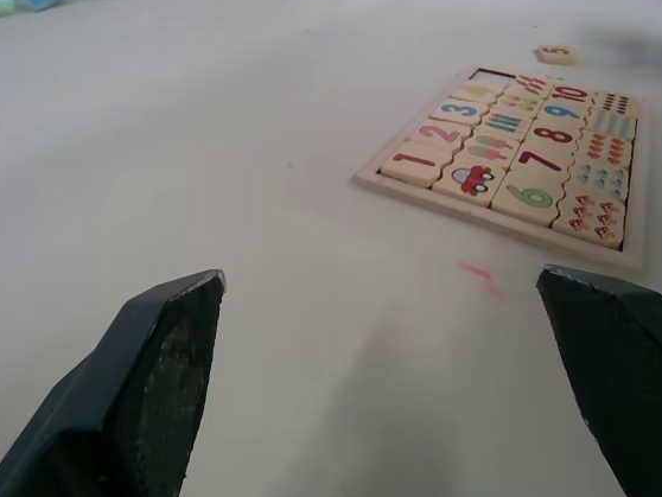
Between pixel (307, 36) and pixel (611, 263), the one lying at greater depth is pixel (307, 36).
Between pixel (307, 36) and pixel (643, 345), the distance is 415 mm.
The distance between the lens and pixel (643, 345) is 68 mm.
The photo places pixel (643, 359) at a depth of 68 mm.
The estimated depth of pixel (478, 215) from the camera is 213 mm.
Seen from the camera, pixel (640, 147) lies at a depth of 269 mm.
Pixel (600, 364) sits 80 mm from the camera.
